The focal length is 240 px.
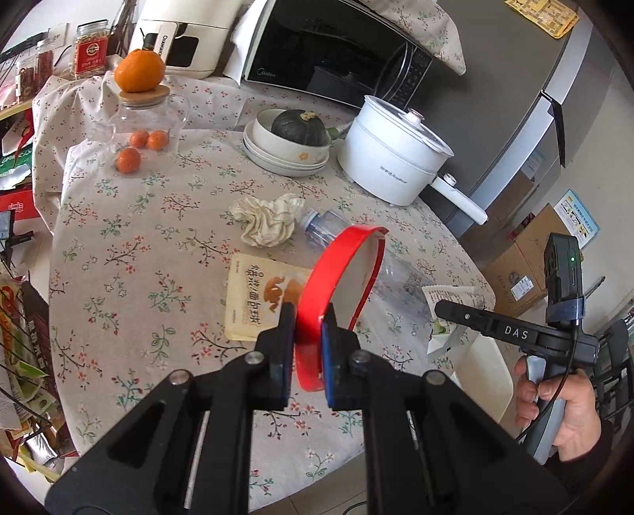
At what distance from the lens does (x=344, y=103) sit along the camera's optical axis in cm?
51.8

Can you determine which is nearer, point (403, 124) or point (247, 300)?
point (247, 300)

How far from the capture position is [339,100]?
52.6cm

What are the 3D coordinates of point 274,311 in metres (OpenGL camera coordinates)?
(-0.033, -0.063, -0.240)

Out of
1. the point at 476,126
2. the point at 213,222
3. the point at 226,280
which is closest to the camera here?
the point at 226,280

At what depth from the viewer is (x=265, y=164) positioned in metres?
0.404

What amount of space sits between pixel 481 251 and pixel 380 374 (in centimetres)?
125.2

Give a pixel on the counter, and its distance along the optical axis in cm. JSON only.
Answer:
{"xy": [131, 238], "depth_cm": 24.1}

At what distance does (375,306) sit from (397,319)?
1.54 inches

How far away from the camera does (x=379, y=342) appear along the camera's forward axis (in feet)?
0.935

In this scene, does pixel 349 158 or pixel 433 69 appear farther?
pixel 433 69

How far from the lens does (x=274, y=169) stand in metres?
0.410

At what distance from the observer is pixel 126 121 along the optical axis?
248mm

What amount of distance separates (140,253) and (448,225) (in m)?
0.788

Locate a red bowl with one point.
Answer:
(341,285)

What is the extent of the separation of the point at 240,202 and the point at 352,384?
27.6cm

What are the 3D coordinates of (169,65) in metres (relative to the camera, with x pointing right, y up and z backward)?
(-0.294, 0.394, -0.348)

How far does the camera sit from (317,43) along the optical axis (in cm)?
37.3

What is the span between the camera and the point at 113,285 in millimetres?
199
